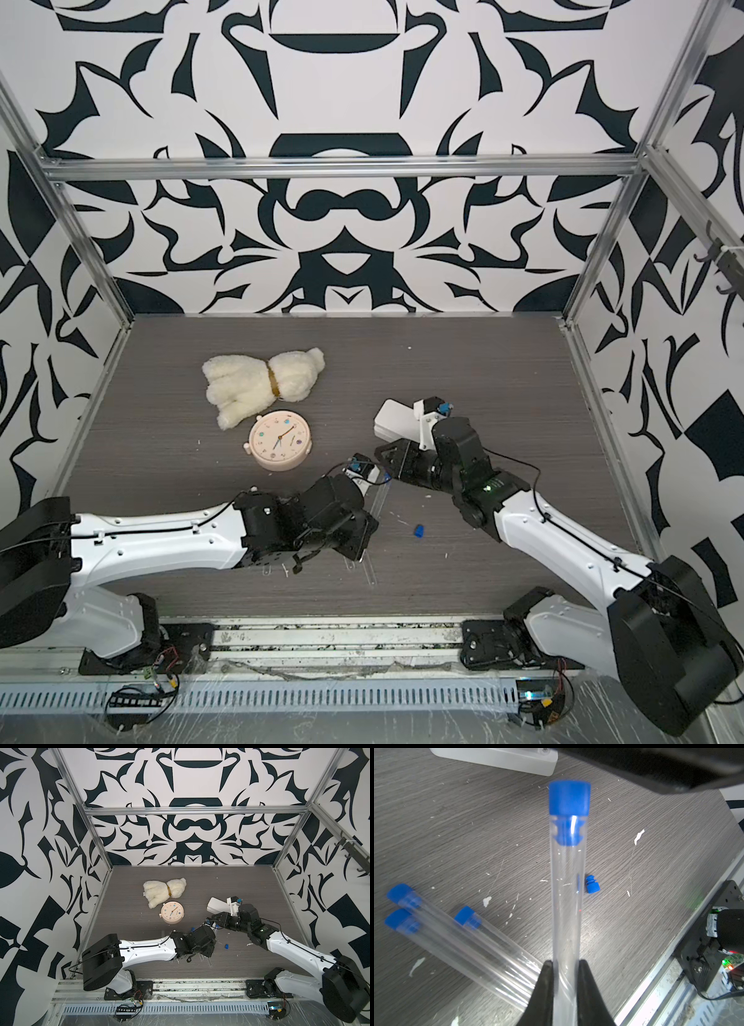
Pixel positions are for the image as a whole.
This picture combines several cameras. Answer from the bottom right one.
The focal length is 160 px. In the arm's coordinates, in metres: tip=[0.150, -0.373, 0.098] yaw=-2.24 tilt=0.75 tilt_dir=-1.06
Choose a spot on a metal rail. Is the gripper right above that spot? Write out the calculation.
Metal rail: pixel (672, 984)
Spot straight below the gripper: (535, 947)
Offset right in the image: about 0.203 m
Offset up in the image: about -0.060 m
Image right, in the arm's axes = (cos(yaw), sin(yaw)) = (cos(-2.24), sin(-2.24)) = (-0.620, -0.784)
Image up, in the arm's axes = (-sin(yaw), cos(yaw)) = (0.784, -0.620)
Move = offset right * image right + offset up * image up = 0.203 * (-0.620, -0.784) + (-0.060) * (0.784, -0.620) = (-0.173, -0.122) m
Goal = tip + move = (0.150, -0.373) + (-0.173, -0.122) = (-0.023, -0.495) m
Length of the move = sqrt((-0.173)^2 + (-0.122)^2) = 0.212 m
Lined up (within 0.02 m)? 0.212 >= 0.02, so no
